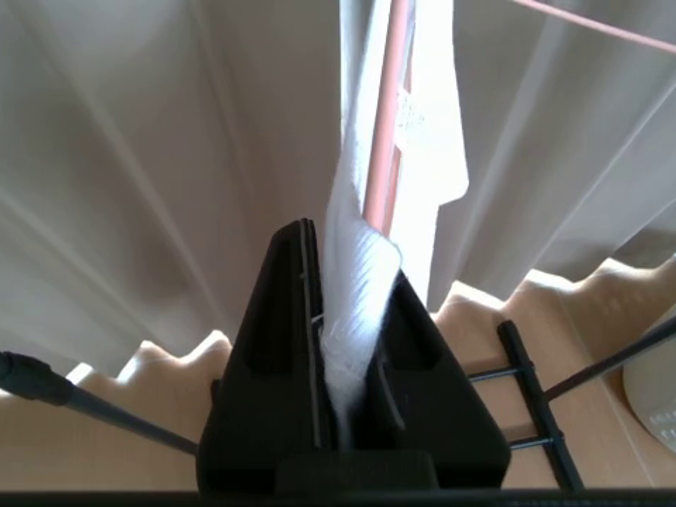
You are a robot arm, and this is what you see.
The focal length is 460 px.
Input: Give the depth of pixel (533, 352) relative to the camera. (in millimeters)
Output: 1253 mm
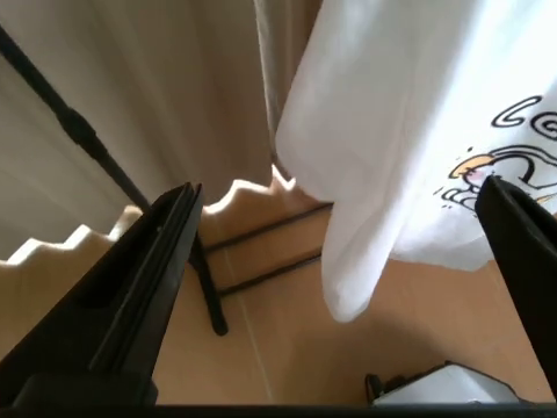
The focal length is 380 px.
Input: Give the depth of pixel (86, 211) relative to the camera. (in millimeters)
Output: 1275 mm
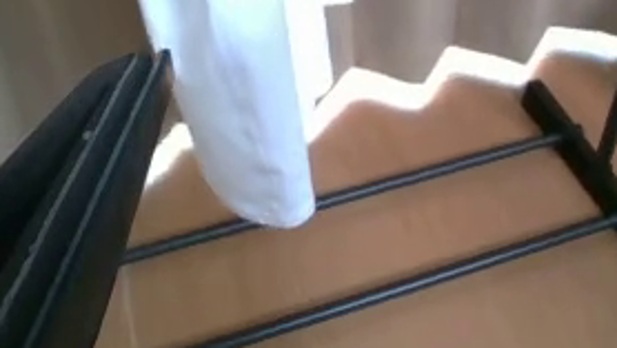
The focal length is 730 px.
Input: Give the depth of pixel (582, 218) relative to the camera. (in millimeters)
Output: 1008 mm
